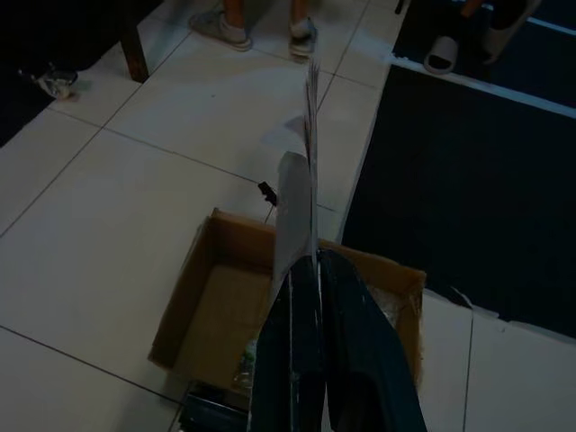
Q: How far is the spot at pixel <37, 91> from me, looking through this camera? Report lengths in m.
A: 1.040 meters
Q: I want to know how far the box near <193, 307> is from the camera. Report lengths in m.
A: 0.758 meters
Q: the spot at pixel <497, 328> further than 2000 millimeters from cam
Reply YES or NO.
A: NO
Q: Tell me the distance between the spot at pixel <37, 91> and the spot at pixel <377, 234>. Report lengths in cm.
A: 103.4 centimeters
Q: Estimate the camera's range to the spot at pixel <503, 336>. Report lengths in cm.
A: 82.9 centimeters
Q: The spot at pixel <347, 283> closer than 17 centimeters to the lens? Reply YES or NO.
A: YES
